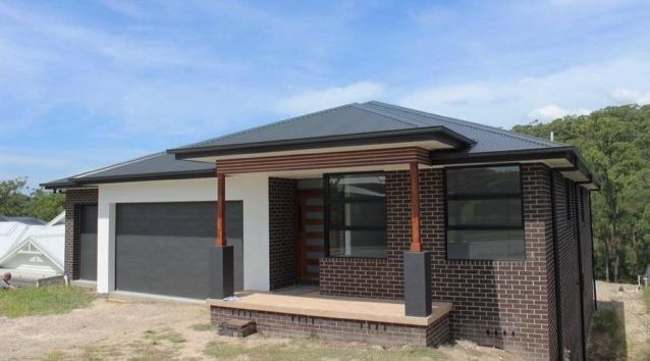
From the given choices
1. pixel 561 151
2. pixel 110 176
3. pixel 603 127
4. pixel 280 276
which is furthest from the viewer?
pixel 603 127

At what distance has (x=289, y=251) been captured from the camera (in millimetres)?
11219

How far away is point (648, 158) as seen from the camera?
35.8m

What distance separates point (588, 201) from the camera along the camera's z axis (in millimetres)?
19297

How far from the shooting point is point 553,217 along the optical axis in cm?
884

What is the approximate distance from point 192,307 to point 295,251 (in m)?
2.62

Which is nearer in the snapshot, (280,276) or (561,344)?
(561,344)

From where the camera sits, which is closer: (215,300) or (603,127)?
(215,300)

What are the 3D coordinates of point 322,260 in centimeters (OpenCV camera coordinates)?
(-5, 147, 967)

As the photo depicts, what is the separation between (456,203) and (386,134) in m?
2.05

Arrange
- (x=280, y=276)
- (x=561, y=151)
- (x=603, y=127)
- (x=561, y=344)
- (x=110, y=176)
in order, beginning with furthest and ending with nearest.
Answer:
(x=603, y=127)
(x=110, y=176)
(x=280, y=276)
(x=561, y=344)
(x=561, y=151)

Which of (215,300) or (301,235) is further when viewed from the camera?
(301,235)

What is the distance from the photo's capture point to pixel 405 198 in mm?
9000

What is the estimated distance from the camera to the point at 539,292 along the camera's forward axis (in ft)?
26.1

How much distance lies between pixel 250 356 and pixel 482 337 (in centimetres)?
365

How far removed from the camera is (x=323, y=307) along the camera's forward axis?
27.5ft

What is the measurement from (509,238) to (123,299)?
929cm

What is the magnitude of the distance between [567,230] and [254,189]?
6692 millimetres

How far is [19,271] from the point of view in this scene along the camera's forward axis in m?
17.5

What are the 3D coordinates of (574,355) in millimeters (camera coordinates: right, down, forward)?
(5178, 3632, 10938)

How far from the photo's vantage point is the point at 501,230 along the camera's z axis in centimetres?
828

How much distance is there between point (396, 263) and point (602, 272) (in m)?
34.3

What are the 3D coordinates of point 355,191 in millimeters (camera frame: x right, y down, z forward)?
(543, 193, 9508)
